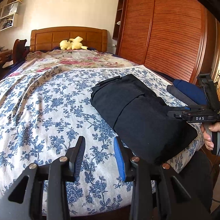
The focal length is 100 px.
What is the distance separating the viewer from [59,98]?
1.220ft

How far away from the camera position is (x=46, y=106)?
0.313 m

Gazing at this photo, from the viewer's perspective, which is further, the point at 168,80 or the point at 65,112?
the point at 168,80

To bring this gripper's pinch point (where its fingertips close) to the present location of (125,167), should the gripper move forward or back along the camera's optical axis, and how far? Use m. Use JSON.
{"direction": "back", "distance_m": 0.059}

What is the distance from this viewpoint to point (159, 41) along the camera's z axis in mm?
884

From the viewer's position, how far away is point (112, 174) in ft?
0.569

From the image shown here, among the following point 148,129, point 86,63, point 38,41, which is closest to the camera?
point 148,129

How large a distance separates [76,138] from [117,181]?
134 millimetres

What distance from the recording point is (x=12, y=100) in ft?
0.974

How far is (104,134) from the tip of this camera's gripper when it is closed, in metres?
0.130

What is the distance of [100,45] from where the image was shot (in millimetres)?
1738

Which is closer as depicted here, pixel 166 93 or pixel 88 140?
pixel 88 140

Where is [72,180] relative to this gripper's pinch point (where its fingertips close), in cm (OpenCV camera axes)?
(-1.3, 1.3, -7.0)

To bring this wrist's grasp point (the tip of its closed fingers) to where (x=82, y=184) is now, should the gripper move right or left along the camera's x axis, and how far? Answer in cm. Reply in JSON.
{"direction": "left", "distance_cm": 3.2}

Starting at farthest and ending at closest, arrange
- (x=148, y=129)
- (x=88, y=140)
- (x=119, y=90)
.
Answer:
(x=119, y=90) > (x=88, y=140) > (x=148, y=129)

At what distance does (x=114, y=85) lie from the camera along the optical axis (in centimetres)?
29.1

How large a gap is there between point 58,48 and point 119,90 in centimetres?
161.9

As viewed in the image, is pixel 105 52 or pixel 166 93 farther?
pixel 105 52

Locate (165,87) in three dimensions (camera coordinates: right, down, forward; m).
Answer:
(0.405, -0.166, 0.671)

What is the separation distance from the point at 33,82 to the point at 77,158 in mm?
513

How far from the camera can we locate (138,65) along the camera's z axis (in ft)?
3.103

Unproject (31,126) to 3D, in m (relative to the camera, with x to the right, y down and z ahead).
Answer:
(-0.218, 0.046, 0.227)

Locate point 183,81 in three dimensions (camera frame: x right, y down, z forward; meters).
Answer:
(0.485, -0.184, 0.532)

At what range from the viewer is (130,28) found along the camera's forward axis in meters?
1.231

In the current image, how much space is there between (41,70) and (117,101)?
72.9 centimetres

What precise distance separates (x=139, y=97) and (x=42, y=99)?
0.350 meters

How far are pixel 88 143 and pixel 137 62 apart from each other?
4.519ft
